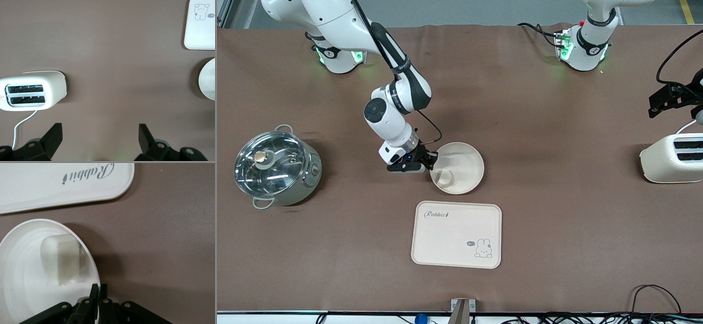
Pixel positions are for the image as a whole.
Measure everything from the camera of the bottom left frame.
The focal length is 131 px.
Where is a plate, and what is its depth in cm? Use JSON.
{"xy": [23, 273], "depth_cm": 23.1}
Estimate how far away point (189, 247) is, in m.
0.157
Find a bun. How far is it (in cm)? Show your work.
Pixel: (61, 260)
Endpoints: (59, 235), (62, 284)
Size in pixels = sqrt((62 - 59)^2 + (284 - 235)^2) = 49 px
Real size ≈ 6.7 cm
Depth = focal length * real size / size in pixels = 131 * 6.7 / 49 = 17.9 cm
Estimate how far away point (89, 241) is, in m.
0.198
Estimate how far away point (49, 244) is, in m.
0.163
